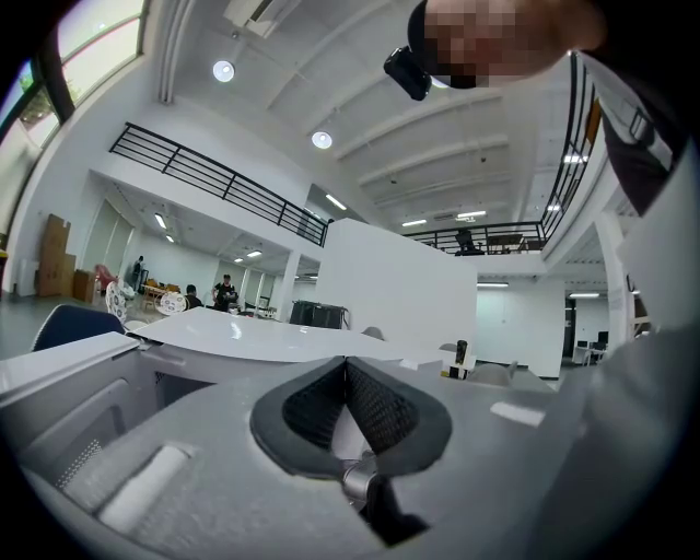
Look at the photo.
1. Which is farther away in this picture, the spot at pixel (370, 256) or the spot at pixel (219, 277)?
Looks like the spot at pixel (219, 277).
2. How far into the scene is the spot at pixel (471, 303), counting from the camera (centimeters)?
Around 217cm.
3. The spot at pixel (252, 286) — depth (centimeters)?
It's about 504cm away.
4. Depth of the spot at pixel (482, 260) from the viewer (centimeters)?
That's 331cm.
5. checking depth order, the spot at pixel (417, 179) or the spot at pixel (397, 197) nearer the camera?
The spot at pixel (417, 179) is the nearer one.
